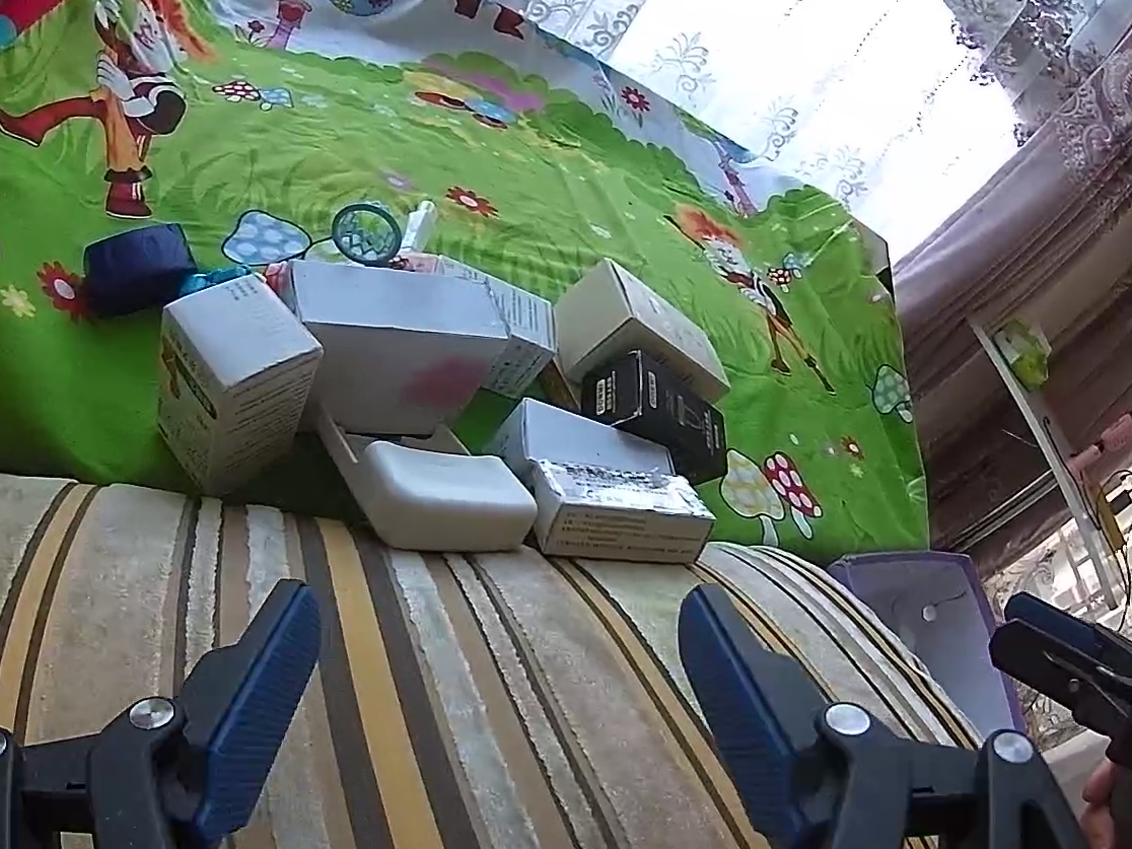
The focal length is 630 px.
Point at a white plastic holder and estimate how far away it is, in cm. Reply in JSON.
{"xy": [425, 498], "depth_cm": 19.9}
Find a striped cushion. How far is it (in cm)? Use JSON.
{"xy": [498, 837], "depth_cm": 11.6}
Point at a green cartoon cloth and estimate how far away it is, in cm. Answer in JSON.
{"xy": [233, 81], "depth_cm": 39.7}
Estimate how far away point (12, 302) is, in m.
0.192
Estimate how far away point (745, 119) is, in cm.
82.6
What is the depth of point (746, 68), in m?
0.762
